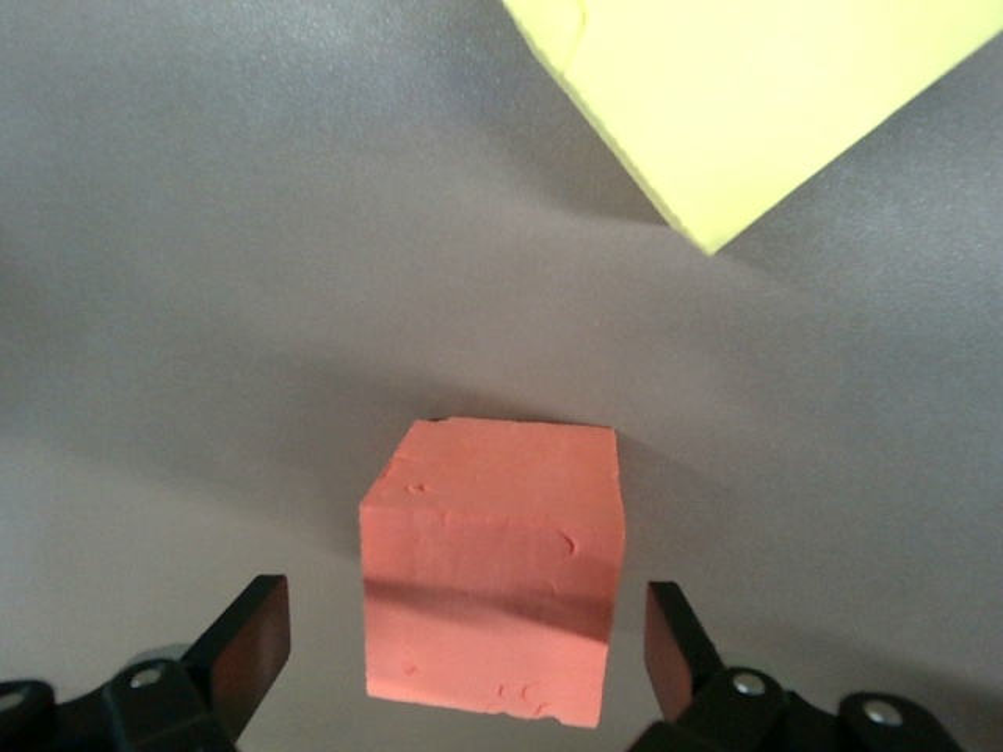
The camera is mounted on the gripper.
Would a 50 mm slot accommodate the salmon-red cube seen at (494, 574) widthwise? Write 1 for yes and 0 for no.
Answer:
0
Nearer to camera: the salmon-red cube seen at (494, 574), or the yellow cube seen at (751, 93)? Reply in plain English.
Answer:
The yellow cube is nearer the lens.
